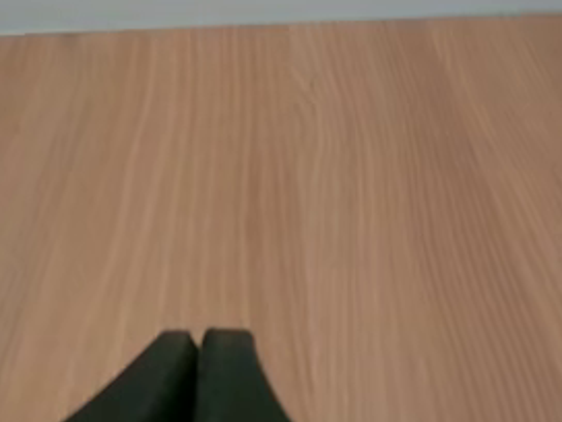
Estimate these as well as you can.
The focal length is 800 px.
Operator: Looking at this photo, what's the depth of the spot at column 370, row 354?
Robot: 28cm
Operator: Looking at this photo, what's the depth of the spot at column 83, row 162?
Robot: 37cm
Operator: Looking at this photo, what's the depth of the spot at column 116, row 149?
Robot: 37cm
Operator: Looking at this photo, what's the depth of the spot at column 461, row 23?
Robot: 46cm
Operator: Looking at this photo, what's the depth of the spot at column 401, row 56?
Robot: 44cm
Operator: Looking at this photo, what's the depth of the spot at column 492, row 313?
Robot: 29cm
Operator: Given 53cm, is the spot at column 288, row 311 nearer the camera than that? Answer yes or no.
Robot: yes
